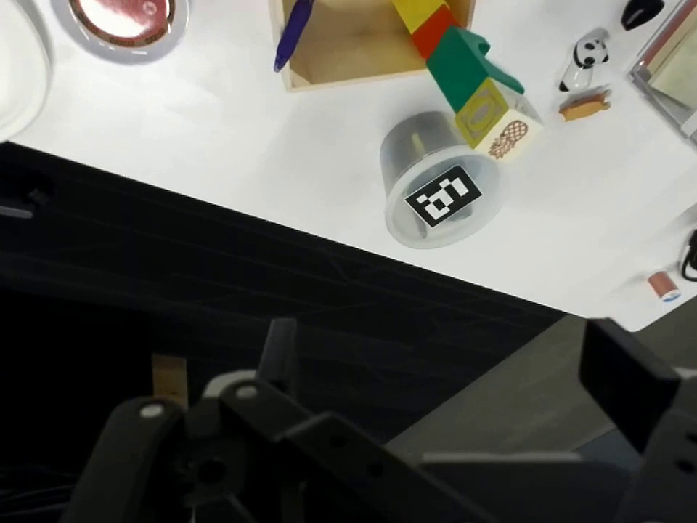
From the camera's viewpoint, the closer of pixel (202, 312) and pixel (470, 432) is pixel (202, 312).
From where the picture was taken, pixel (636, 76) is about 19.8 inches away.
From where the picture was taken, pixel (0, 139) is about 15.8 inches away.
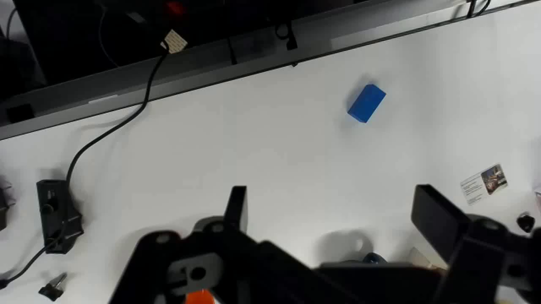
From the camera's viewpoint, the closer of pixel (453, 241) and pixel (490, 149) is pixel (453, 241).
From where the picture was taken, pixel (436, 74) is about 21.3 inches away.
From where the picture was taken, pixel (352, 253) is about 23.7 inches away.
